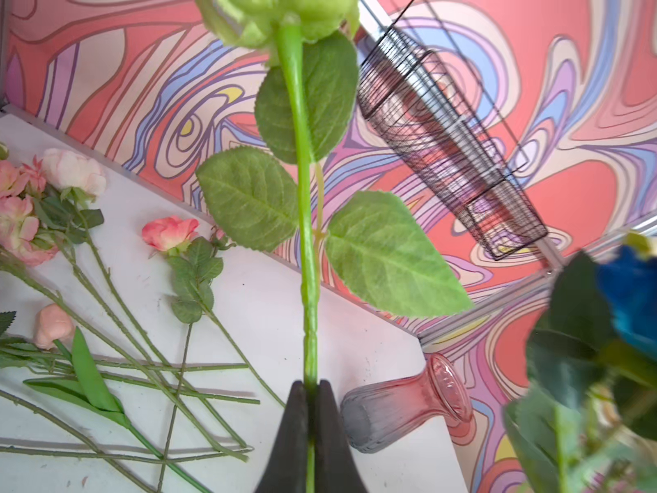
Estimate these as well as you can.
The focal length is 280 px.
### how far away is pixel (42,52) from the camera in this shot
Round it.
~39 cm

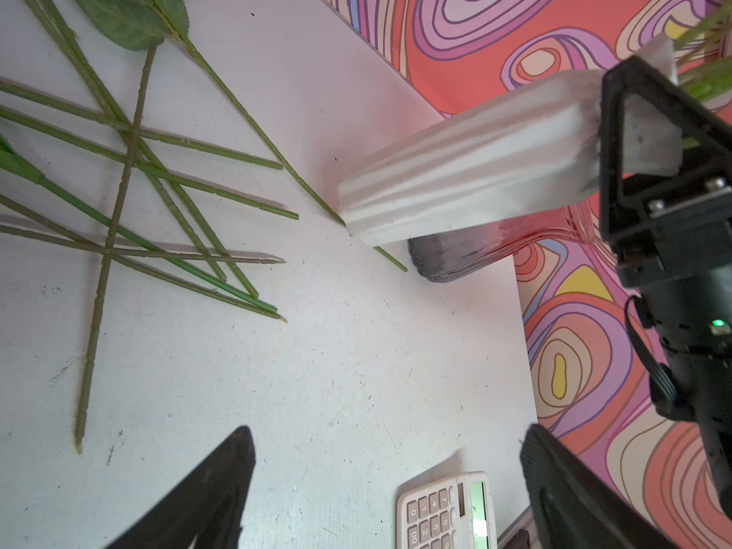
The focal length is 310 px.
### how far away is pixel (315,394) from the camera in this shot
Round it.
~30 cm

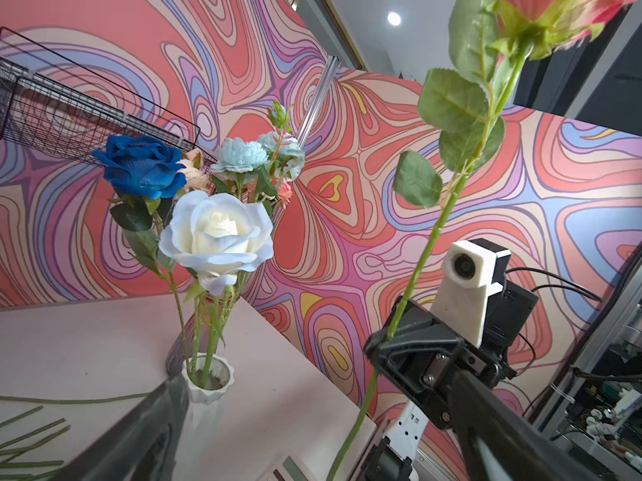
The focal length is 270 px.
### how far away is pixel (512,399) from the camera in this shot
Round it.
~71 cm

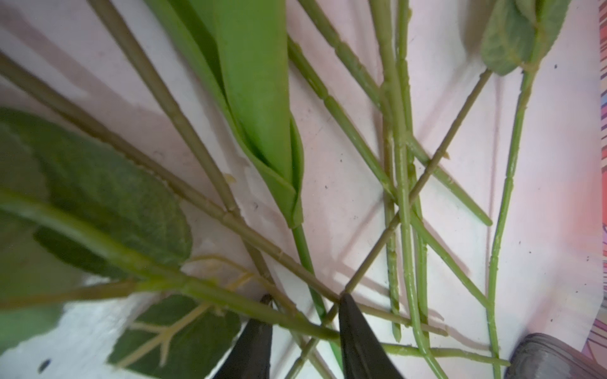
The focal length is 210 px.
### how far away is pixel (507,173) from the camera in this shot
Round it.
~18 cm

